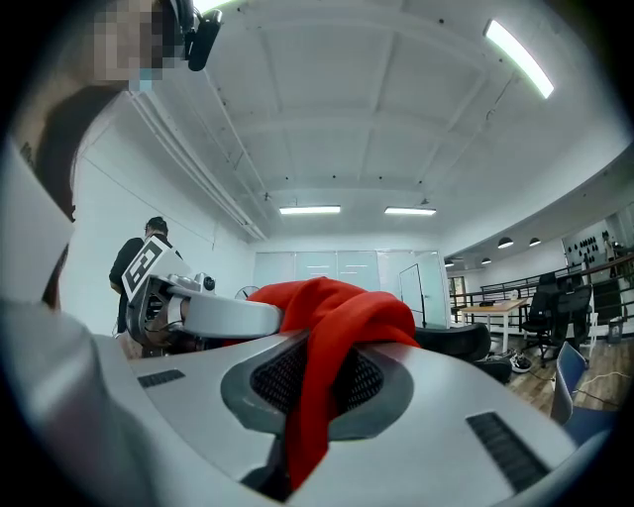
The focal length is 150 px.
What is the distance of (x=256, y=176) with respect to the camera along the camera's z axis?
3.099 meters

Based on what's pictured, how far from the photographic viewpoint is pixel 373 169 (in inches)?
116.75

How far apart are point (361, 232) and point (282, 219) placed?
2287 mm

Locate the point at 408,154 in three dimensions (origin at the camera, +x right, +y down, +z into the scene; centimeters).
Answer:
(184.1, -204.3, 248.3)

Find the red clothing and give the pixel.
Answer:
[343, 317]

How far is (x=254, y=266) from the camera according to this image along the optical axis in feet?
13.078

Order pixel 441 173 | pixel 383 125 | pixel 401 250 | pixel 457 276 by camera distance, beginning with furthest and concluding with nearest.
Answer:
pixel 457 276
pixel 401 250
pixel 441 173
pixel 383 125

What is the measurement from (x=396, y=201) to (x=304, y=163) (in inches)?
102.36

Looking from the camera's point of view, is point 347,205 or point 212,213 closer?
point 212,213

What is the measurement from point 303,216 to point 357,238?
66.59 inches

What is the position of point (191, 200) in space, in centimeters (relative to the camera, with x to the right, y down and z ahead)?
(-223.0, -93.2, 205.9)

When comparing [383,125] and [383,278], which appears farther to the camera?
[383,278]

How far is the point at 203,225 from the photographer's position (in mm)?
2395

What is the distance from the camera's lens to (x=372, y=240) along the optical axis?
13.527 ft

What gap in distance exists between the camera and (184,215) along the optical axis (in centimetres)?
192.2

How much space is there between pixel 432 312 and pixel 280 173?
18.156ft

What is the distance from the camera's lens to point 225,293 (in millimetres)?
2875

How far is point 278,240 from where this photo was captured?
4.193 meters
